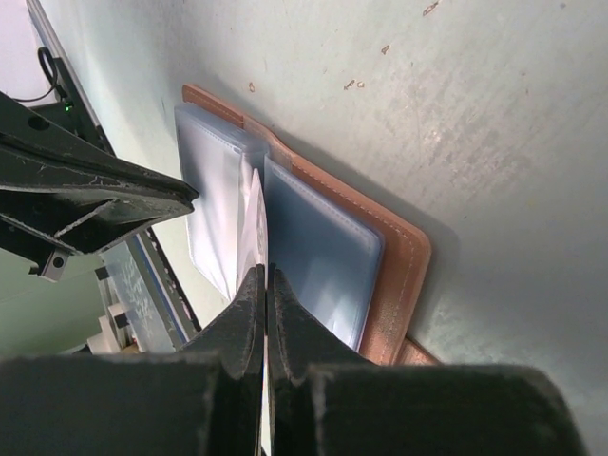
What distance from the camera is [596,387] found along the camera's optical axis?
0.090m

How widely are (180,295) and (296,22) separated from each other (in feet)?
0.991

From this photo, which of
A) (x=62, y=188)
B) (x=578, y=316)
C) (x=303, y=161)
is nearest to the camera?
(x=578, y=316)

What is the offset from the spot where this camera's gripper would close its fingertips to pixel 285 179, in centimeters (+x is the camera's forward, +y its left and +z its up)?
(-0.1, -0.7, 3.5)

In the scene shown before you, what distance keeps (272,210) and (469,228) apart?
7.9 cm

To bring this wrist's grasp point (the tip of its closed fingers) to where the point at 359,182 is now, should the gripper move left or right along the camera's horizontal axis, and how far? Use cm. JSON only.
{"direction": "right", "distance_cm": 3.1}

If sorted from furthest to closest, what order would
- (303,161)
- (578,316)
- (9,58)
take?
1. (9,58)
2. (303,161)
3. (578,316)

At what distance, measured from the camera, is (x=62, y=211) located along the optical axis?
0.204 metres

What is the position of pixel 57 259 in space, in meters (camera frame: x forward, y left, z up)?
(0.219, 0.139, -0.018)

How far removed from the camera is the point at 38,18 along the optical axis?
21.98 inches

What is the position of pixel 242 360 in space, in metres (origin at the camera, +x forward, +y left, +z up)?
(0.071, 0.011, -0.023)

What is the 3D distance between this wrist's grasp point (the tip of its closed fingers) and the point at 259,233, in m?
0.018

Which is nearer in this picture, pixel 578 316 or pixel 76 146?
pixel 578 316

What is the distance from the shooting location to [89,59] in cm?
38.8

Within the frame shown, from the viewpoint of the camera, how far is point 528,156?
8.6cm

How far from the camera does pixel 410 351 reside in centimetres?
13.2

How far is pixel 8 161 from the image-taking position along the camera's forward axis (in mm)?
171

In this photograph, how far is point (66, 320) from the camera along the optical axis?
73.90 inches

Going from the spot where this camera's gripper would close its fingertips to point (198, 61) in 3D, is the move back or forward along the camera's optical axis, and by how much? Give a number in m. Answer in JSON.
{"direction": "forward", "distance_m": 0.045}

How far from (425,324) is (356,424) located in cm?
10.1

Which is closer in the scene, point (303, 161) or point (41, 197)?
point (303, 161)

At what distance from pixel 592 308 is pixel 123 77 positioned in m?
0.326

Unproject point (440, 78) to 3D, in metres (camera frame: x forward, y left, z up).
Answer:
(0.096, -0.031, 0.034)

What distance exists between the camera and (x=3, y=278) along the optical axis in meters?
1.508

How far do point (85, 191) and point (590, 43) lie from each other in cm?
18.5

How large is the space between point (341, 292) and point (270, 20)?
0.313ft
